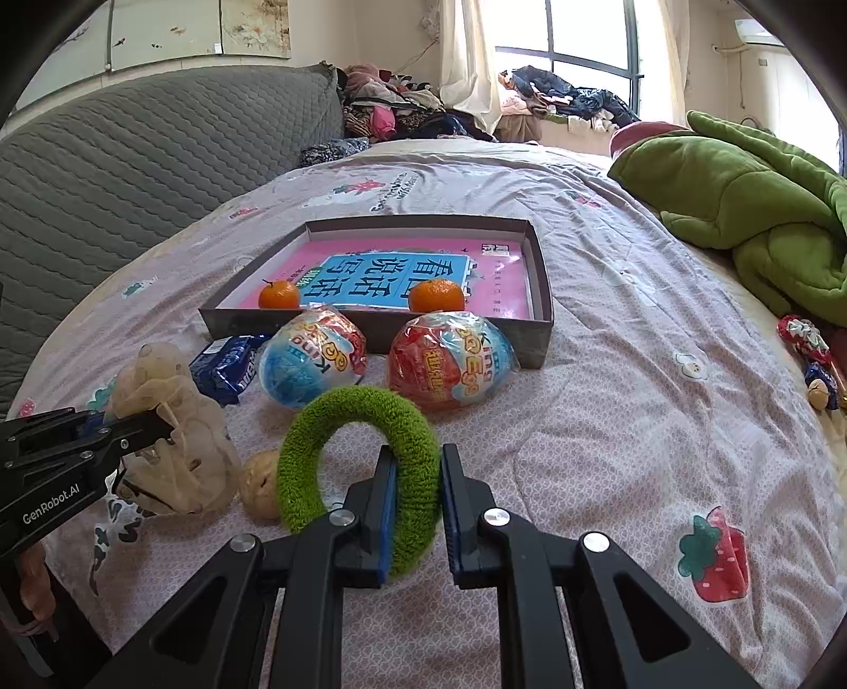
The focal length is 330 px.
Prompt: If this shot were displayed unmirrored, unlike a selfie preview, is the blue toy egg @ (313, 361) on the left or right of the red toy egg @ (450, 366)?
Response: left

Prompt: To drag the blue toy egg @ (313, 361) away from the red toy egg @ (450, 366), should I pull it leftward in the picture?
Response: yes

